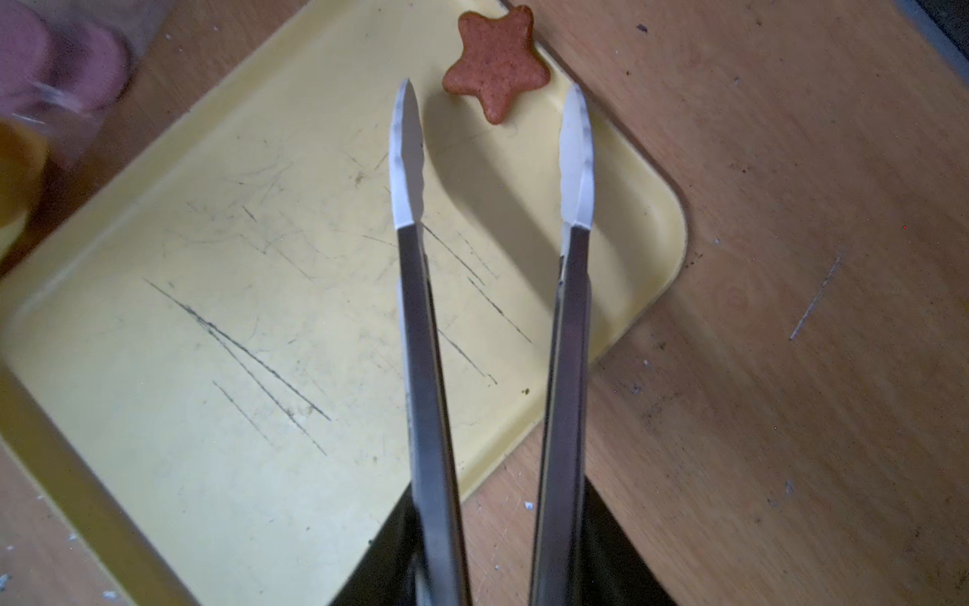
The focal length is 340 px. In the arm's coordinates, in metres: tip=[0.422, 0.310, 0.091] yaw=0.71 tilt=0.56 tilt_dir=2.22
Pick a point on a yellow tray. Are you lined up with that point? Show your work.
Yellow tray: pixel (210, 367)
Going straight down, the gripper lands at: (486, 424)
Error right in the image ≈ -0.139 m
Error up in the image ≈ 0.025 m
Image right, in the arm's axes = (cos(yaw), sin(yaw)) = (cos(0.71), sin(0.71)) = (0.758, 0.652)
Image up, in the arm's axes = (-sin(yaw), cos(yaw)) = (-0.652, 0.758)
Move = error right × image right + error up × image up = -0.139 × (0.758, 0.652) + 0.025 × (-0.652, 0.758) = (-0.122, -0.072) m
Goal = tip + move = (0.422, 0.310) + (-0.122, -0.072) = (0.300, 0.238) m
Length of the move = √((-0.122)² + (-0.072)²) = 0.142 m
Lined up (within 0.02 m)? 0.142 ≥ 0.02, so no
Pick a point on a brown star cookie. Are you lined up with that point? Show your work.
Brown star cookie: pixel (495, 68)
Going straight down, the gripper lands at: (486, 424)
Error right in the image ≈ 0.003 m
Error up in the image ≈ 0.164 m
Image right, in the arm's axes = (cos(yaw), sin(yaw)) = (cos(0.71), sin(0.71)) = (0.758, 0.652)
Image up, in the arm's axes = (-sin(yaw), cos(yaw)) = (-0.652, 0.758)
Move = error right × image right + error up × image up = 0.003 × (0.758, 0.652) + 0.164 × (-0.652, 0.758) = (-0.105, 0.126) m
Goal = tip + move = (0.422, 0.310) + (-0.105, 0.126) = (0.317, 0.436) m
Length of the move = √((-0.105)² + 0.126²) = 0.164 m
Lined up (within 0.02 m)? 0.164 ≥ 0.02, so no
